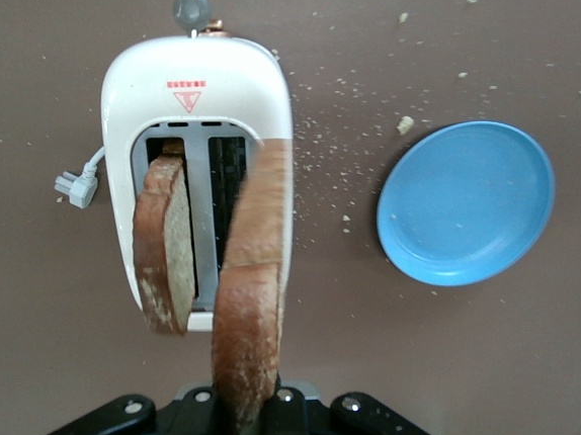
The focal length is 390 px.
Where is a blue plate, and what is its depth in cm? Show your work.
Pixel: (467, 202)
Edges: (383, 244), (548, 161)
Apparent size = √((548 − 383)² + (244 − 161)²) = 185 px
Actual size ≈ 19.6 cm
Distance = focal length × actual size / apparent size = 390 × 19.6 / 185 = 41.3 cm
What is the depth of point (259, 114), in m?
0.25
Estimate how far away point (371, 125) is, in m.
0.42
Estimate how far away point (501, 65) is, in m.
0.40
